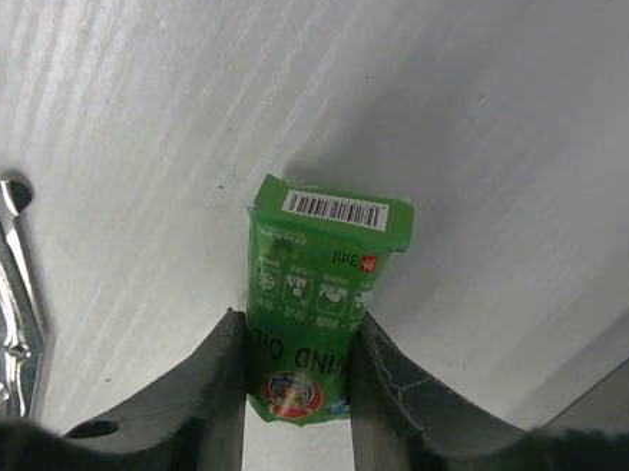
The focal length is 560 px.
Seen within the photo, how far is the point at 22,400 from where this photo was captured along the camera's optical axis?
177 millimetres

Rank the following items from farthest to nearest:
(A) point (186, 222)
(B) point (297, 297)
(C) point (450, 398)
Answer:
1. (A) point (186, 222)
2. (B) point (297, 297)
3. (C) point (450, 398)

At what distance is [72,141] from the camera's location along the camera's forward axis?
13.4 cm

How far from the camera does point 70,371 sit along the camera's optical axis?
0.566 ft

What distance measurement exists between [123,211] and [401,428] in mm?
98

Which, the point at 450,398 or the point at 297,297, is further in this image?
the point at 297,297

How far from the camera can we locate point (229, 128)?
131mm

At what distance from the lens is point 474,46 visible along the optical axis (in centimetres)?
12.0

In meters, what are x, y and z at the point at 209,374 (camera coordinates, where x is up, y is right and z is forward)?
(-0.024, -0.018, 0.097)

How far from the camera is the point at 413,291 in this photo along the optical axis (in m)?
0.15

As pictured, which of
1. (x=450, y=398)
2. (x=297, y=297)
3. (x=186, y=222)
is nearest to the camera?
(x=450, y=398)

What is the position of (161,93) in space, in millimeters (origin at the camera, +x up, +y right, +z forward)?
(32, -35, 127)

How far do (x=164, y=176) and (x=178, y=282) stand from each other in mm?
32

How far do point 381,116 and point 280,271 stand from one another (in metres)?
0.04

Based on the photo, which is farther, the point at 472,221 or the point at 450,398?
the point at 472,221

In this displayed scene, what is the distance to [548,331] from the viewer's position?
158 mm

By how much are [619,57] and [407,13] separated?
47mm

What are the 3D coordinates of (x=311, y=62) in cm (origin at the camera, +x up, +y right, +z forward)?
(3.8, -0.1, 12.3)

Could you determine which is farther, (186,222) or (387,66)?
(186,222)

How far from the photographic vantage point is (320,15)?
0.388 ft

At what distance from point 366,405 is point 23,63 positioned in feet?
0.34

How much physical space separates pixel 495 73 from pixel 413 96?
0.059 feet

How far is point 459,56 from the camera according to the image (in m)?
0.12
